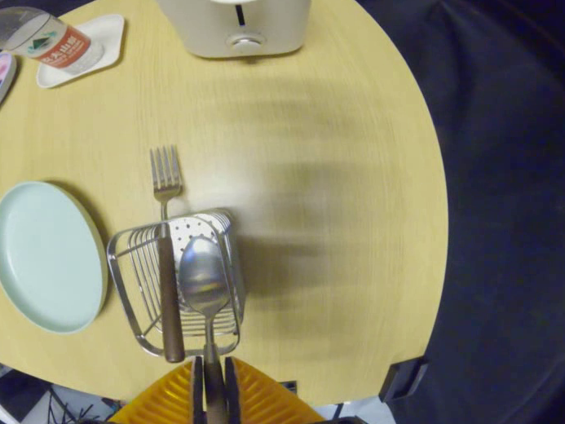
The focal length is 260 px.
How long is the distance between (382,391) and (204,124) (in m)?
0.433

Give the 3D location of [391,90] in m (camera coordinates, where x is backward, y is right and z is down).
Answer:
(-0.254, 0.137, -0.163)

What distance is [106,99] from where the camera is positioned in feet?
0.723

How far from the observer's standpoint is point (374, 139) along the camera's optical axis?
0.252 m

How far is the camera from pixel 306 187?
245mm

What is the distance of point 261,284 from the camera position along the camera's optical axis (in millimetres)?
243

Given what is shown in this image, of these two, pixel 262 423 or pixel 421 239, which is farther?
pixel 421 239

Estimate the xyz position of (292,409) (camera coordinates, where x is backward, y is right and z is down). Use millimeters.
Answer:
(-73, 10, 85)

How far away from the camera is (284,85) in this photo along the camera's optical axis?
9.53 inches

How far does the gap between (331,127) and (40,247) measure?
363 mm

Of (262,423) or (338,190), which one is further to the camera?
(338,190)

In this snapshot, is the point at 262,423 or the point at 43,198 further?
the point at 43,198

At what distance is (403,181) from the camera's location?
0.256m

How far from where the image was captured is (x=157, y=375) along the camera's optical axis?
235 mm

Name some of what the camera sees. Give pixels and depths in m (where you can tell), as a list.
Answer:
- pale green plate [47,256]: 0.212 m
- white toaster [233,1]
- wire cutlery holder [133,253]
- fork [166,225]
- white tray [104,33]
- spoon [204,278]

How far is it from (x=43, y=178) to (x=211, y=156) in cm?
21.1

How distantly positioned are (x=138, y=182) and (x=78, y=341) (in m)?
0.255

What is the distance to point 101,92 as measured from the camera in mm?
219
